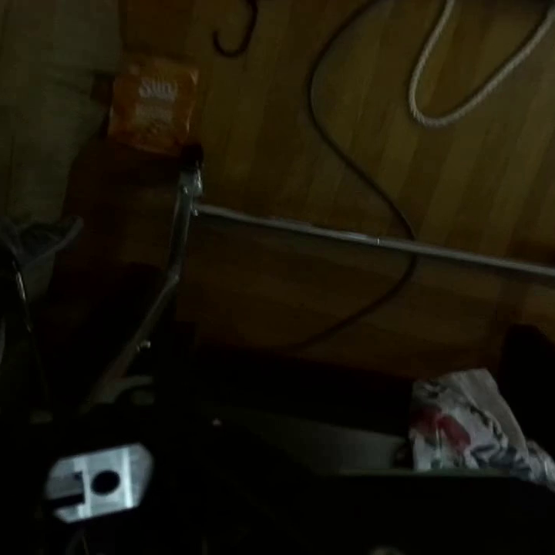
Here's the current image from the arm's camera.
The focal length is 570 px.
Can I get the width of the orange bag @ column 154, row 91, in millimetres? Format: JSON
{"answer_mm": 127}
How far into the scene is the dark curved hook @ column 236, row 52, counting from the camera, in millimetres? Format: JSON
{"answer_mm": 891}
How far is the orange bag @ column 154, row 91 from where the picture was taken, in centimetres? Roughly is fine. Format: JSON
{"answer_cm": 89}
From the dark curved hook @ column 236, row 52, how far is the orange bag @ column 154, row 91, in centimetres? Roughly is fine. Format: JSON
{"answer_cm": 14}
